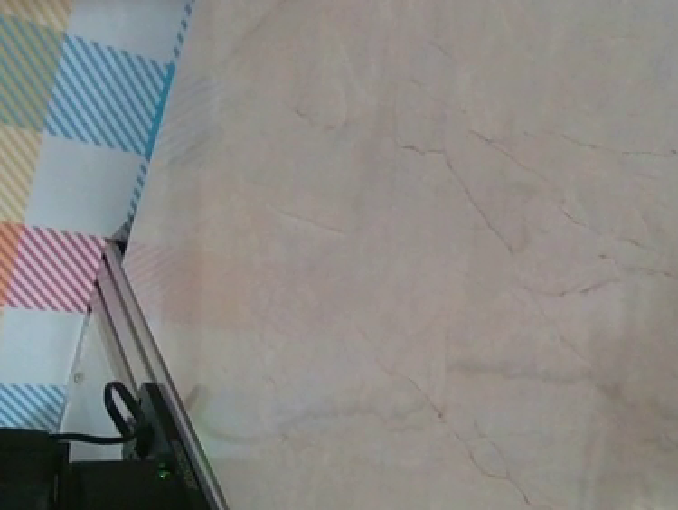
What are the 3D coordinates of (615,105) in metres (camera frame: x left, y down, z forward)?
(-0.085, -0.046, 0.216)

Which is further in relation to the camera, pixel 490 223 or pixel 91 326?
pixel 91 326

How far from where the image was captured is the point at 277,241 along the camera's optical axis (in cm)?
39.6

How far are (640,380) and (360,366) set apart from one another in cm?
14.0

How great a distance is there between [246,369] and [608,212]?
0.247m

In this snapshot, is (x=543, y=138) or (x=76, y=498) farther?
(x=76, y=498)

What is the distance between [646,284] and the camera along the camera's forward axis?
0.646 ft

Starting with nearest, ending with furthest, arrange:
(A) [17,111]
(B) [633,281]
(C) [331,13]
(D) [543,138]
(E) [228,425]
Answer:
1. (B) [633,281]
2. (D) [543,138]
3. (C) [331,13]
4. (E) [228,425]
5. (A) [17,111]

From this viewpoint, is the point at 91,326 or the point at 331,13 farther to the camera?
the point at 91,326

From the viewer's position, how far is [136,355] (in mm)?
577

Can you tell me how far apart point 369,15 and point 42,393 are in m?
0.569

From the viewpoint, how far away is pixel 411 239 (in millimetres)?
293

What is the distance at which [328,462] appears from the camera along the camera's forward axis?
321 mm

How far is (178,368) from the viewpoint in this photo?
1.624 ft

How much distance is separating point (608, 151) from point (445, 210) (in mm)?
76

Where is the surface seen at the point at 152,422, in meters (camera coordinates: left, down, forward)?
(0.128, 0.116, 0.494)

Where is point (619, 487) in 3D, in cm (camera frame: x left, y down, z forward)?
(-8.0, 6.6, 19.3)

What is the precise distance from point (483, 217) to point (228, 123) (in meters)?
0.264

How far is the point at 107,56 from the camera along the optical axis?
62.7cm

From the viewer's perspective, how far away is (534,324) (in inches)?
9.04

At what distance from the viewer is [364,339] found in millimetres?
312

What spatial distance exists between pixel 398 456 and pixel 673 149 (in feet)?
0.507

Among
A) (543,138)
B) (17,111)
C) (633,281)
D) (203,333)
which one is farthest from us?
(17,111)
